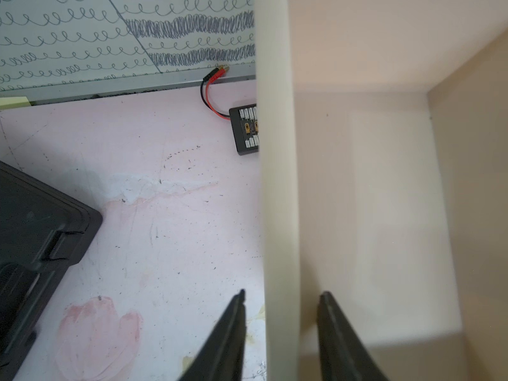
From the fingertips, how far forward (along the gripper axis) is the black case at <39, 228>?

13.3 cm

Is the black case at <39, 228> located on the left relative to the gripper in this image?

yes

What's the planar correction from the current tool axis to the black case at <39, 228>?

left: 27.5 cm, down: 6.1 cm

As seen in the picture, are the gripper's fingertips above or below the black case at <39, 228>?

below

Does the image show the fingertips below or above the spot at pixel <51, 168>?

below

